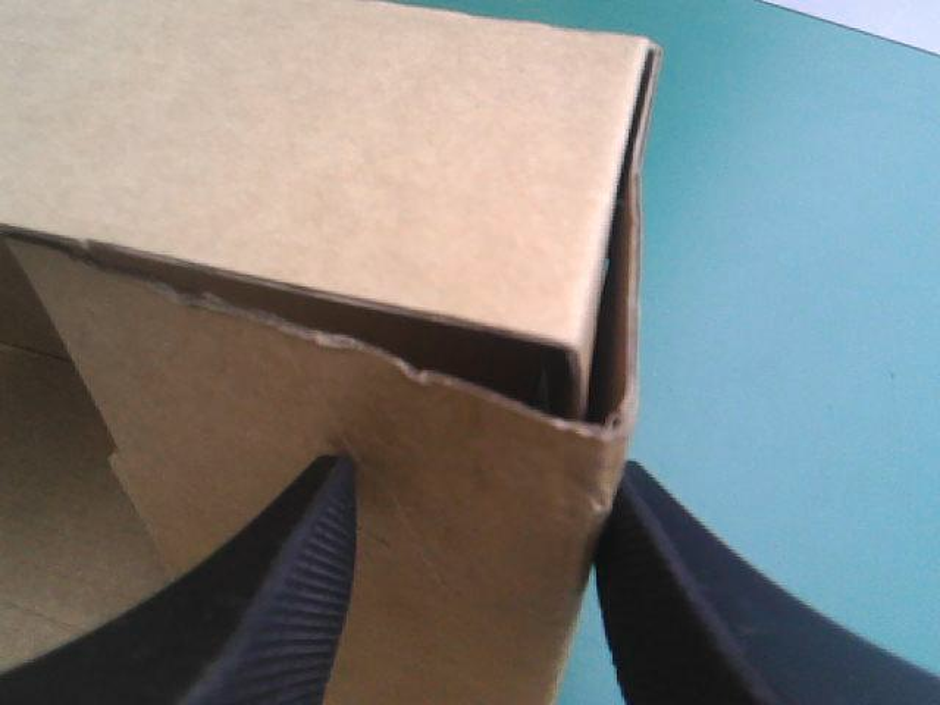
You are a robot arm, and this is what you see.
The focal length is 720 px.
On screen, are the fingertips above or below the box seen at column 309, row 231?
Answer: Below.
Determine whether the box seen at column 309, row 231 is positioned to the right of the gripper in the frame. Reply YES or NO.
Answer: NO.
